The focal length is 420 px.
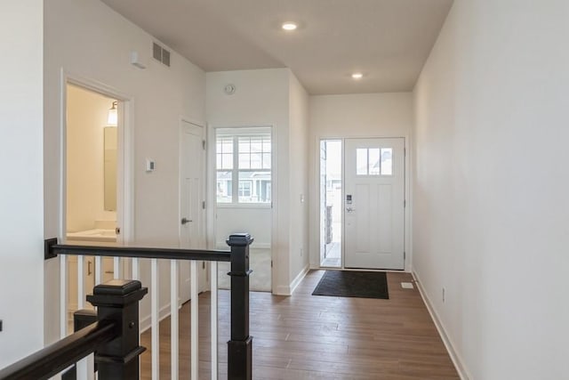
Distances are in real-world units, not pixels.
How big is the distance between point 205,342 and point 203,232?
180 centimetres

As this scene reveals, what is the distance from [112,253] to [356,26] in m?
2.73

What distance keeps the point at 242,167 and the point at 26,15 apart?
5.72 metres

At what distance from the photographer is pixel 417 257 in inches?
224

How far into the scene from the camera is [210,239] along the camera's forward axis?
5.23 metres

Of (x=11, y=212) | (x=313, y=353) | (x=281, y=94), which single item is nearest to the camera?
(x=11, y=212)

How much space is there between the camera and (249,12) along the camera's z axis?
341cm

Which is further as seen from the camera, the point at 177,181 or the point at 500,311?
the point at 177,181

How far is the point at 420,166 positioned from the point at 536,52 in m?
3.78

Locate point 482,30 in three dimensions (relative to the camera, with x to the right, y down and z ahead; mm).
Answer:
(1143, -920, 2432)

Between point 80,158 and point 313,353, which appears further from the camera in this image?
point 80,158

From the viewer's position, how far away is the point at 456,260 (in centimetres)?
312

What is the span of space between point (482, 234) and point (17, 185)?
2.84 metres

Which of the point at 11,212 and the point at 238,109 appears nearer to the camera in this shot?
the point at 11,212

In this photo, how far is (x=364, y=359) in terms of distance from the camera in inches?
124

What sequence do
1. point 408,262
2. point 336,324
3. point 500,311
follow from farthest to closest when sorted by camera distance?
point 408,262 > point 336,324 > point 500,311

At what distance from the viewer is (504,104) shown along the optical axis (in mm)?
2045

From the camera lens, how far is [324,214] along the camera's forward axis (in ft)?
23.2

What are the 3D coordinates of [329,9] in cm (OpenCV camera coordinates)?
(36, -143, 334)

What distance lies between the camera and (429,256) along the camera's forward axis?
447cm

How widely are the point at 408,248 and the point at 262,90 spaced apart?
3.29 meters

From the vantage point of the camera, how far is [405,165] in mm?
6387

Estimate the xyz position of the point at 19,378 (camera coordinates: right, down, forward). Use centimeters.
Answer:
(-44, 31, 70)
